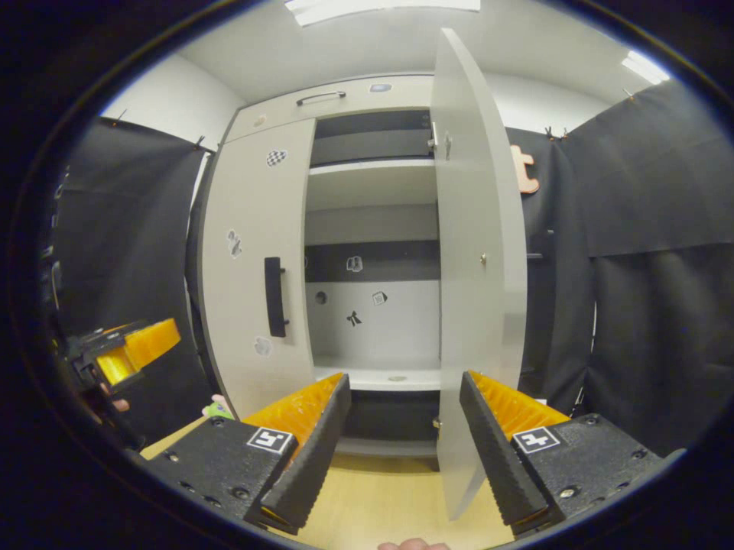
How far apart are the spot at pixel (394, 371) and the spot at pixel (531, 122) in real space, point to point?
142.5 cm
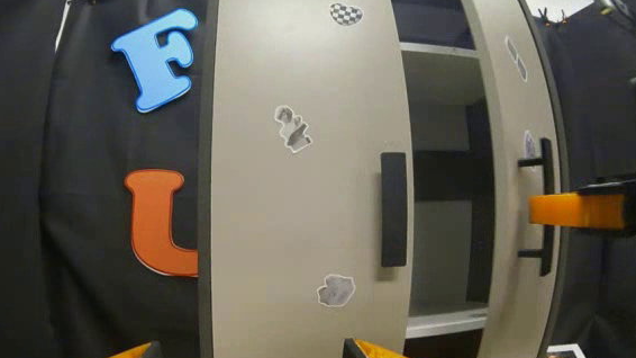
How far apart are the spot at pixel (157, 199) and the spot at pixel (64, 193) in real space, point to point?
25.6 cm
